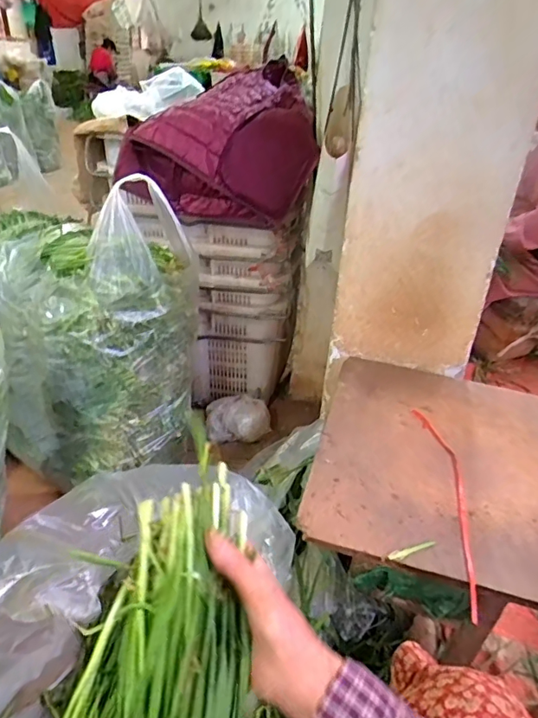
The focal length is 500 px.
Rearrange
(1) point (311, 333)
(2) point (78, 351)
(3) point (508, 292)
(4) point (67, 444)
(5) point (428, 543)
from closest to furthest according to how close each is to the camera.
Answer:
(5) point (428, 543) < (2) point (78, 351) < (4) point (67, 444) < (1) point (311, 333) < (3) point (508, 292)

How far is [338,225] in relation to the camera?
945mm

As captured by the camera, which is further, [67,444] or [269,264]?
[269,264]

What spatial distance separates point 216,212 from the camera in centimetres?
114.7

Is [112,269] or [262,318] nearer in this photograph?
[112,269]

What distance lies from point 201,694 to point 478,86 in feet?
2.779

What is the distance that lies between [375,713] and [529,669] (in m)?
0.754

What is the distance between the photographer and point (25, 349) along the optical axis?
1.003 m

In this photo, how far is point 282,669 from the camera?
335 mm

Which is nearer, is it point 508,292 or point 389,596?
point 389,596

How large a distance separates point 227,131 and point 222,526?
35.02 inches

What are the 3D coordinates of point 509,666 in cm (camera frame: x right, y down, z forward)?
(41.8, 53.4, 86.7)

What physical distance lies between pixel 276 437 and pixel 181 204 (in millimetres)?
661

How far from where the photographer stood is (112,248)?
35.36 inches

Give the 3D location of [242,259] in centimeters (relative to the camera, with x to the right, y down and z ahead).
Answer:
(-6.5, -24.5, 123.8)

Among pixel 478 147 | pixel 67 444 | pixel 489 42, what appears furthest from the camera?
pixel 67 444

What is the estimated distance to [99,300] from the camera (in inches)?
35.90

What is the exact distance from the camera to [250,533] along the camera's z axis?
77.4 cm

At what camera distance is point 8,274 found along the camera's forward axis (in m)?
1.017

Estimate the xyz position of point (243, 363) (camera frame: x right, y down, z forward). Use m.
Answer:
(-0.073, 0.014, 1.428)

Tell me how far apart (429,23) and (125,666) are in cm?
82.5

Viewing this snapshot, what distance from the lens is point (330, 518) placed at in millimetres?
654

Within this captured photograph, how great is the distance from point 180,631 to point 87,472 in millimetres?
824
